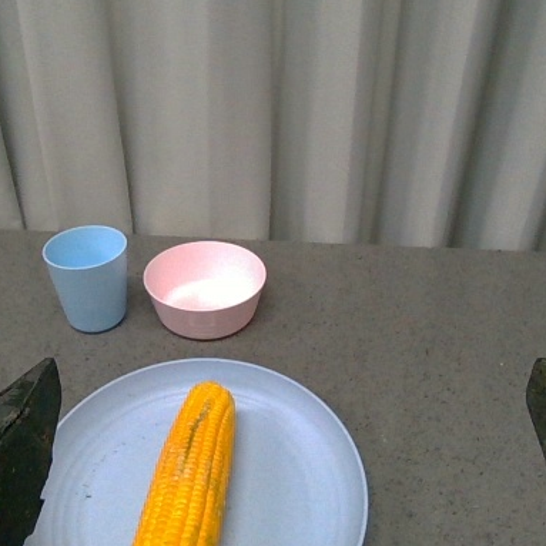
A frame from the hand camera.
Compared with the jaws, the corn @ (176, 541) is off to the left.
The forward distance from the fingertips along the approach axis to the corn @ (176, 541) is 11.3 cm.
